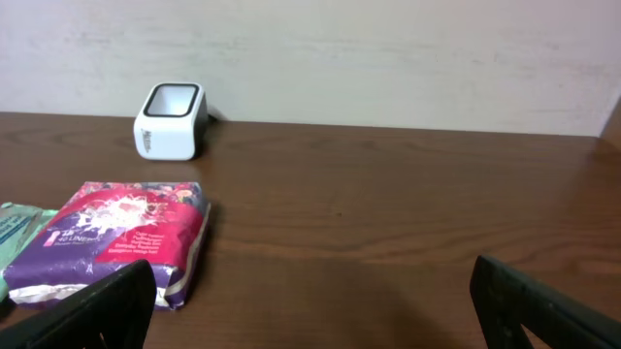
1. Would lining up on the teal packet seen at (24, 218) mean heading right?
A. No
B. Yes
A
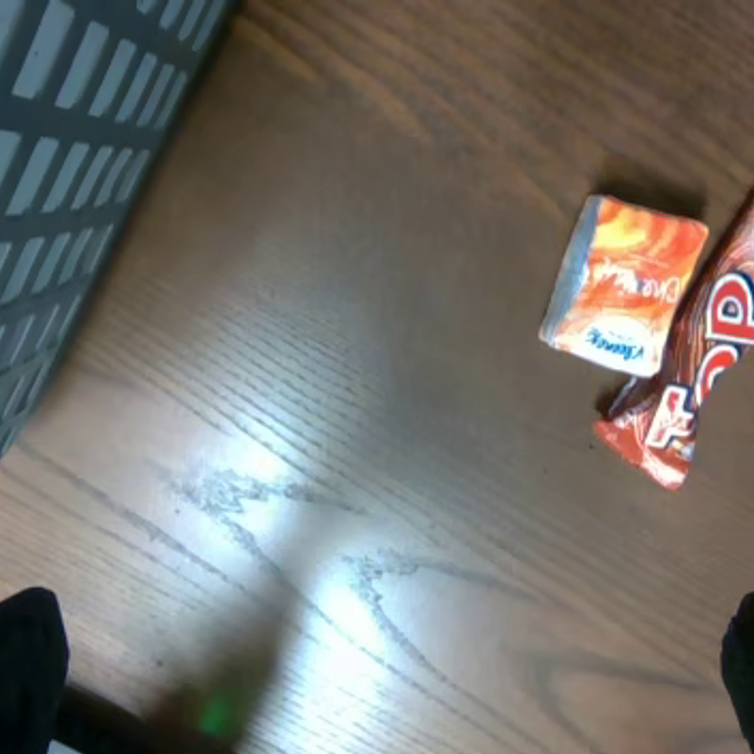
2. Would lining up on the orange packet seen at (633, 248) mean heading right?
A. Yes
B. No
A
